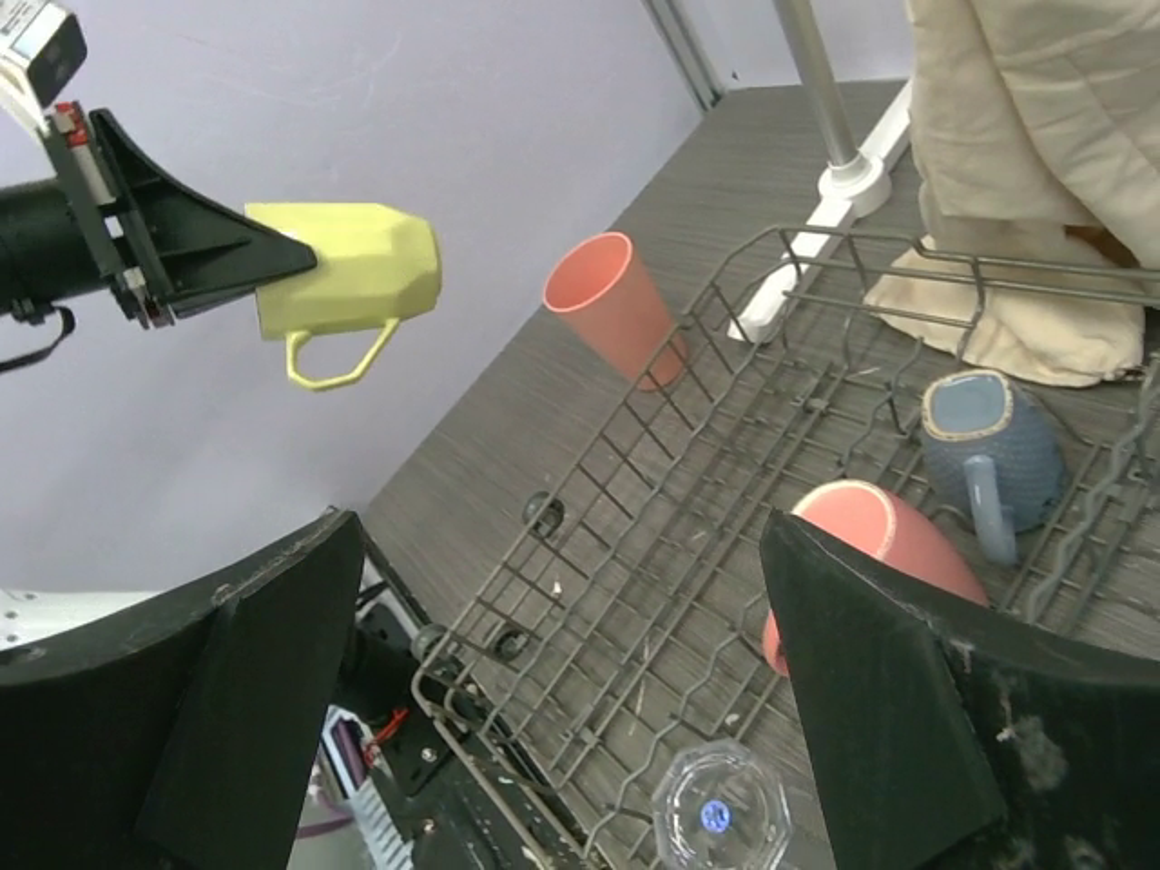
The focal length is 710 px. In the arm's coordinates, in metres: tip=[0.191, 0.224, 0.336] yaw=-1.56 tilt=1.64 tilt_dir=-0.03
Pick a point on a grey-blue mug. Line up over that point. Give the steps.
Grey-blue mug: at (992, 457)
Going straight down, the gripper lands: below the picture
Error right in the picture ≈ 0.104 m
Error up in the picture ≈ 0.153 m
Picture right, in the arm's axes = (cos(yaw), sin(yaw)) = (cos(-1.56), sin(-1.56)) = (0.011, -1.000)
Picture up, in the arm's axes = (-sin(yaw), cos(yaw)) = (1.000, 0.011)
Move = error right · picture right + error up · picture up = 0.104 · (0.011, -1.000) + 0.153 · (1.000, 0.011) = (0.154, -0.102) m
New position = tip + move = (0.191, 0.224) + (0.154, -0.102) = (0.345, 0.122) m
Distance to move = √(0.154² + (-0.102)²) = 0.185 m
Lined up before the move (within 0.02 m)? 0.185 ≥ 0.02, so no
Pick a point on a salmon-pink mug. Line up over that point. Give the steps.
Salmon-pink mug: at (863, 515)
Going straight down, the gripper lands: below the picture
Error right in the picture ≈ 0.039 m
Error up in the picture ≈ 0.122 m
Picture right, in the arm's axes = (cos(yaw), sin(yaw)) = (cos(-1.56), sin(-1.56)) = (0.011, -1.000)
Picture up, in the arm's axes = (-sin(yaw), cos(yaw)) = (1.000, 0.011)
Move = error right · picture right + error up · picture up = 0.039 · (0.011, -1.000) + 0.122 · (1.000, 0.011) = (0.122, -0.038) m
New position = tip + move = (0.191, 0.224) + (0.122, -0.038) = (0.313, 0.186) m
Distance to move = √(0.122² + (-0.038)²) = 0.128 m
Lined up before the move (within 0.02 m)? 0.128 ≥ 0.02, so no
